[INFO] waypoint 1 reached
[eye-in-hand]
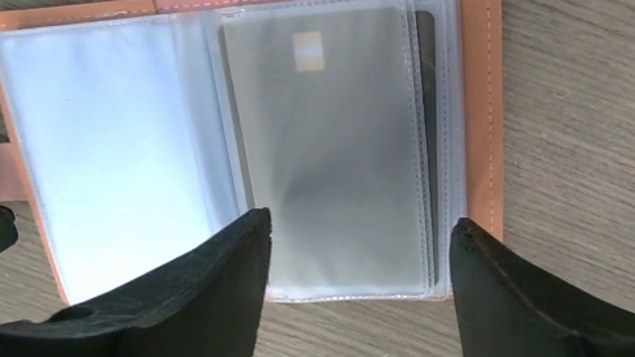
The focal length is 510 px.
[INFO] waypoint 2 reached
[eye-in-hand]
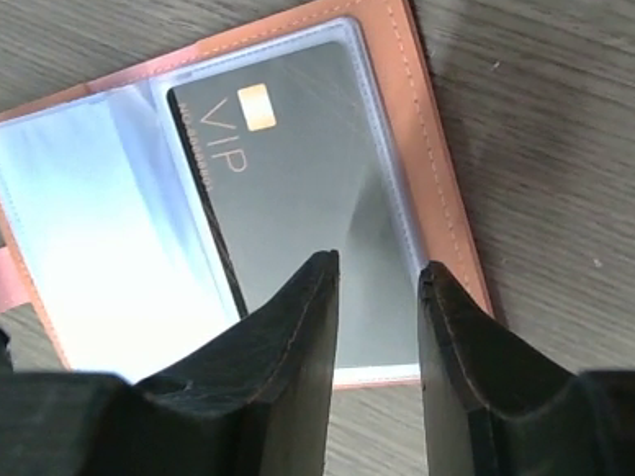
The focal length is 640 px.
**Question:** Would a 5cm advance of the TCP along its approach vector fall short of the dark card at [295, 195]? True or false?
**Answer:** False.

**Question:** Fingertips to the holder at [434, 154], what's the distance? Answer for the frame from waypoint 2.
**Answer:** 3.1cm.

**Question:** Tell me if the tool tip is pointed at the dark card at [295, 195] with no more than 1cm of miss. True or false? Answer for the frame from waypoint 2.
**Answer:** False.

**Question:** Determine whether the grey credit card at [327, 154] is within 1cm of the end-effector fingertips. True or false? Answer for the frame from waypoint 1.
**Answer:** False.

